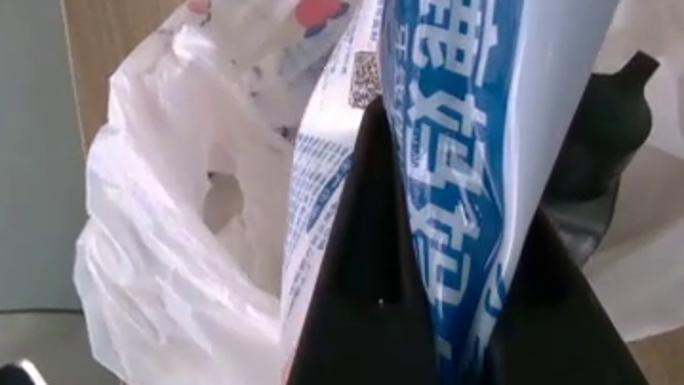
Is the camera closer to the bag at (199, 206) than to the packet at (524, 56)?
No
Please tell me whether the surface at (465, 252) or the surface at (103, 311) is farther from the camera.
surface at (103, 311)
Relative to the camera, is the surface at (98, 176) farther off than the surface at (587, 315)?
Yes
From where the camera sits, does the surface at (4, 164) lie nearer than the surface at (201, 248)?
No
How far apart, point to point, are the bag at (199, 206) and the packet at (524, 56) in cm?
18.9
